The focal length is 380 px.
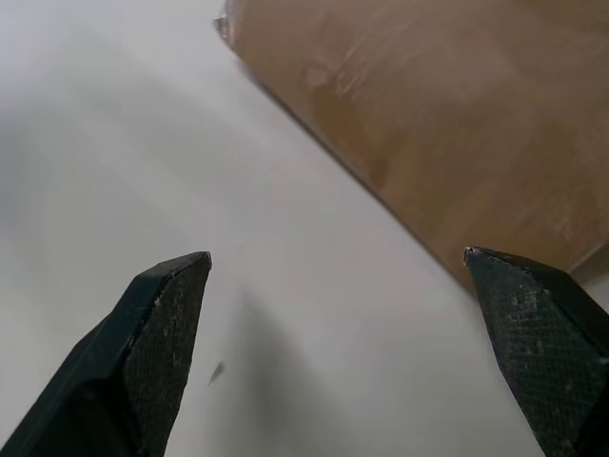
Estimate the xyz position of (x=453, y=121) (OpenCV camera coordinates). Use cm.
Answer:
(4.4, -3.1, 10.7)

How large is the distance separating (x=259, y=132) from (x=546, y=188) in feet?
0.390

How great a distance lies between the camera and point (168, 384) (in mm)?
72

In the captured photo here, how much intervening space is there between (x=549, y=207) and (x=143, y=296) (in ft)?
0.325

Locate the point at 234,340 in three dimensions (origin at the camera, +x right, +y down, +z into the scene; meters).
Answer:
(-0.020, 0.035, 0.119)

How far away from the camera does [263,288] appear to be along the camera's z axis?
0.422ft

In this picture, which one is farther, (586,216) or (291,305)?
(291,305)

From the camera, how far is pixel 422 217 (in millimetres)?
125

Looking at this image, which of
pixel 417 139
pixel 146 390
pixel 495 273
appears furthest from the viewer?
pixel 417 139

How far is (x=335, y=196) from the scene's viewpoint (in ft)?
0.484

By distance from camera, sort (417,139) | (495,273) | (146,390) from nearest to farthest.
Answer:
1. (146,390)
2. (495,273)
3. (417,139)

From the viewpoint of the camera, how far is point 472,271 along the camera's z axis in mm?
94

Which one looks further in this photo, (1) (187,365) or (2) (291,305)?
(2) (291,305)

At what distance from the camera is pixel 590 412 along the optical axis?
58mm

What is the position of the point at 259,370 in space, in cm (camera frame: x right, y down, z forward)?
(-1.2, 4.3, 11.3)

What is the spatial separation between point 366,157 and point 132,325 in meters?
0.099

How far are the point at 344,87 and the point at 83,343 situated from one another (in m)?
0.111

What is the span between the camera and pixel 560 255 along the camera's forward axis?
0.319ft

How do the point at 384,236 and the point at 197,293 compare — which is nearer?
the point at 197,293

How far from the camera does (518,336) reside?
7.7 cm

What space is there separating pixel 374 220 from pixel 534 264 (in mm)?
65

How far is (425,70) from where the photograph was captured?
10.9 centimetres

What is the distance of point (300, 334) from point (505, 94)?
3.52 inches
